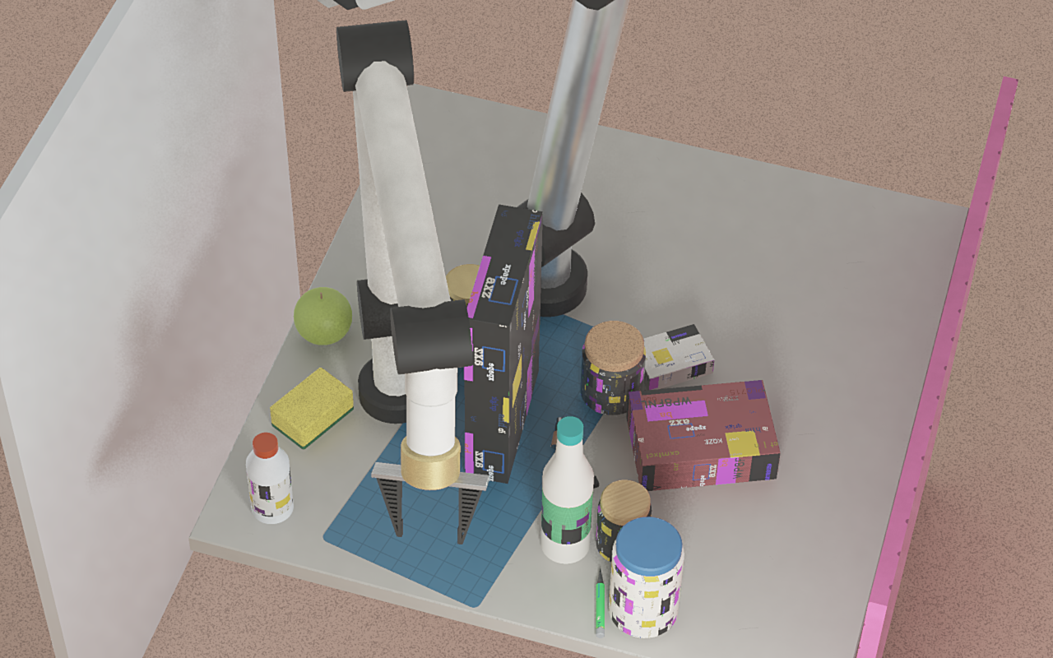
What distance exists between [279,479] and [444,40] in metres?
1.685

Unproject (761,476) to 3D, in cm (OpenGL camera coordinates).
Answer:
(29.2, -18.3, -300.7)

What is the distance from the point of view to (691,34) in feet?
14.570

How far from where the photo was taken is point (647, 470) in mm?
2967

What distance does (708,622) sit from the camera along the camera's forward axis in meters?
2.878

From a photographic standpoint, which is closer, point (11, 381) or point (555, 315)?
point (11, 381)

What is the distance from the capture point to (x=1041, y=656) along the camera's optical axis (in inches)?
141.06

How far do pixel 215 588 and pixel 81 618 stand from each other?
406 mm

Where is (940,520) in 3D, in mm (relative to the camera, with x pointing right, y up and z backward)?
(640, -295, -3741)

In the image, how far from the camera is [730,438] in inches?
117.58

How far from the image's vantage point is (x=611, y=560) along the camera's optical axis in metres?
2.921

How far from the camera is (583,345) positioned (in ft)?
9.987

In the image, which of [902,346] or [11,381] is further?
[902,346]

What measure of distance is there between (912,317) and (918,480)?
509 mm

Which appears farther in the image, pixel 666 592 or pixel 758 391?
pixel 758 391

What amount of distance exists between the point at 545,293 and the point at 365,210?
1.266 feet

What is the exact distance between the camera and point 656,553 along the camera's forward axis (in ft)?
9.085
